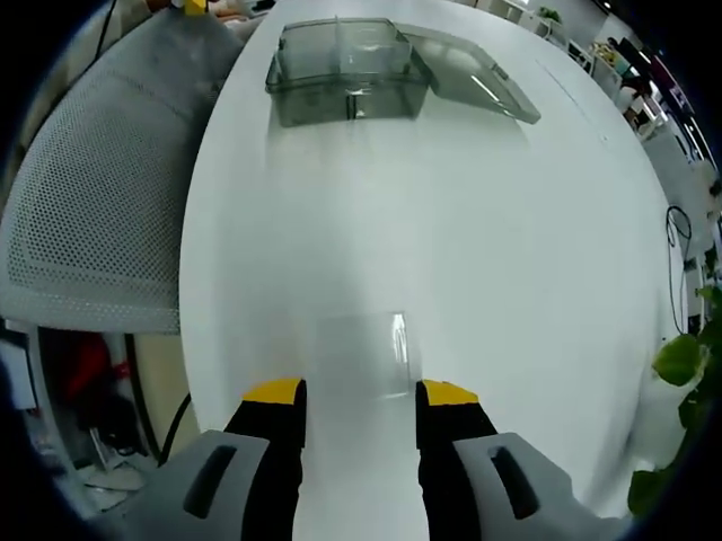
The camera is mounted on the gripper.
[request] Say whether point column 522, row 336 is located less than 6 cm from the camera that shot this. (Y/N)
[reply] N
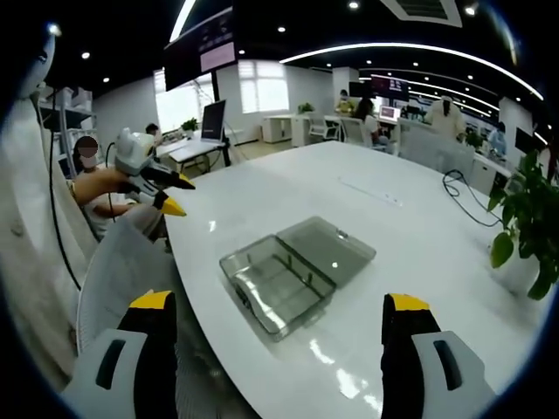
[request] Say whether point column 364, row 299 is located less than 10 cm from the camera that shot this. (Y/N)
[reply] N
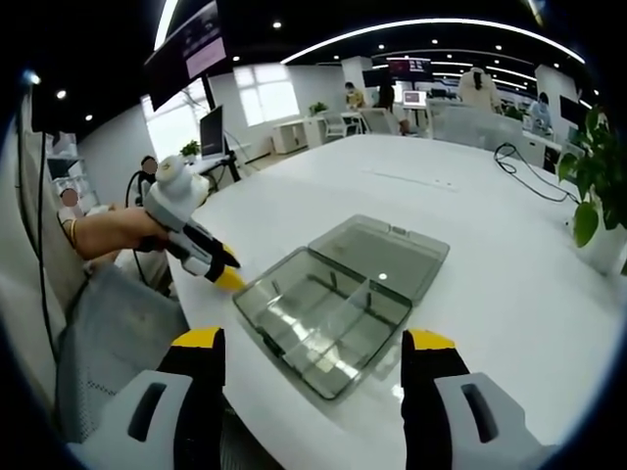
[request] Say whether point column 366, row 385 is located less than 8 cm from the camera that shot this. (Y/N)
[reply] N
